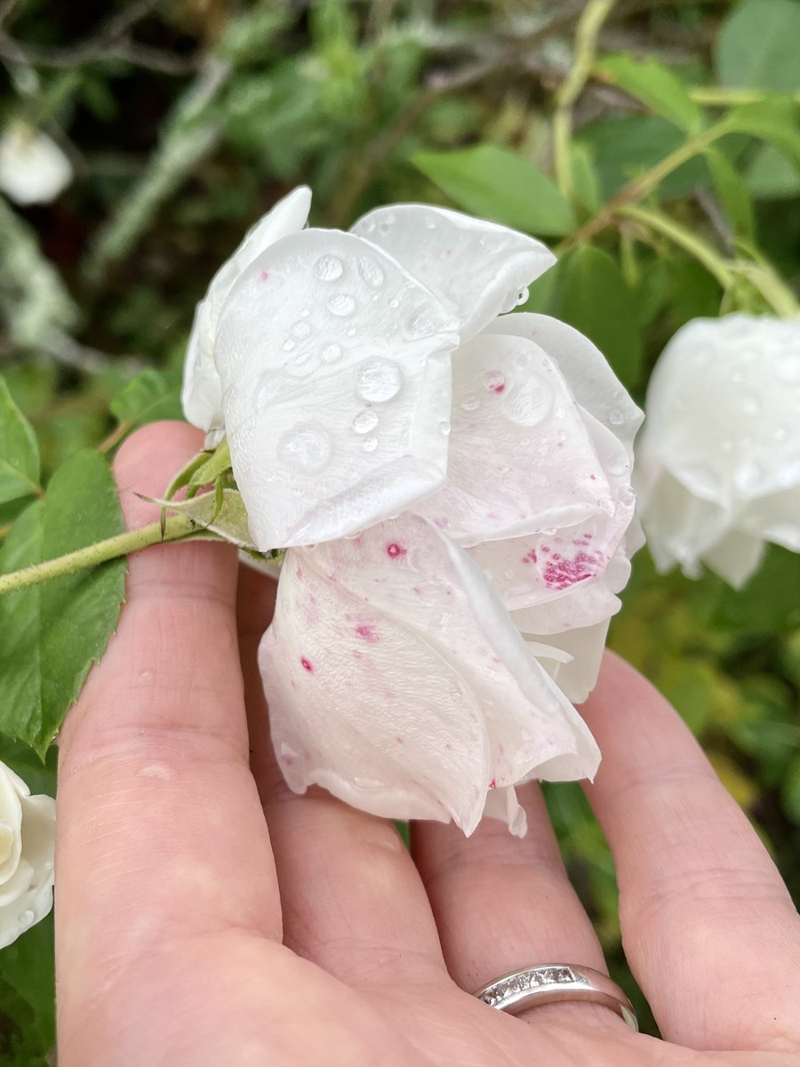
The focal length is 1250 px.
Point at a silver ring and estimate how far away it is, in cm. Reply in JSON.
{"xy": [556, 989], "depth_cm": 19.0}
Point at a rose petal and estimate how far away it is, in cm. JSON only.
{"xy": [407, 678], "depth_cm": 15.6}
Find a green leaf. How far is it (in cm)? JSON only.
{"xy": [498, 187], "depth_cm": 21.1}
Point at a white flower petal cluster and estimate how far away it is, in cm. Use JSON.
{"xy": [420, 505], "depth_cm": 15.0}
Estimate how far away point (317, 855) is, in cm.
18.9
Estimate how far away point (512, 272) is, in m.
0.151
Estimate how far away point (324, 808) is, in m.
0.194
